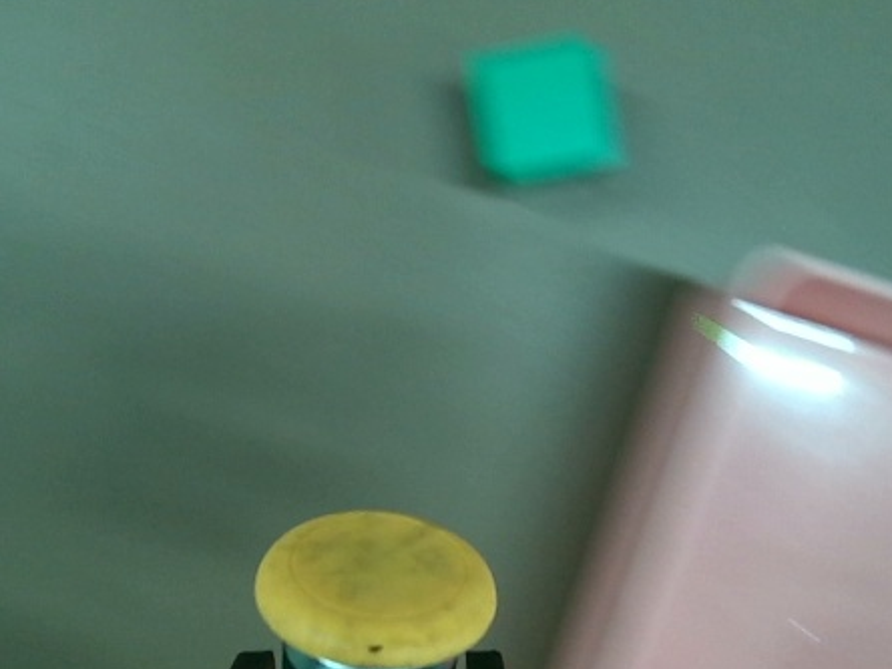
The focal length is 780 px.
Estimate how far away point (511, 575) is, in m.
0.391
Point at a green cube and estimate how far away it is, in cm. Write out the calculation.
Pixel: (543, 111)
Edges: (473, 124), (613, 98)
Apparent size = sqrt((613 - 473)^2 + (124 - 98)^2) = 142 px
Real size ≈ 5.7 cm
Distance from the camera = focal length * real size / apparent size = 780 * 5.7 / 142 = 31.3 cm
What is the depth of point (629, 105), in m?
0.356
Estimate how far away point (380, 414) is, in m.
0.382
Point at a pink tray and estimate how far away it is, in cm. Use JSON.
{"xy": [814, 609], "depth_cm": 38.9}
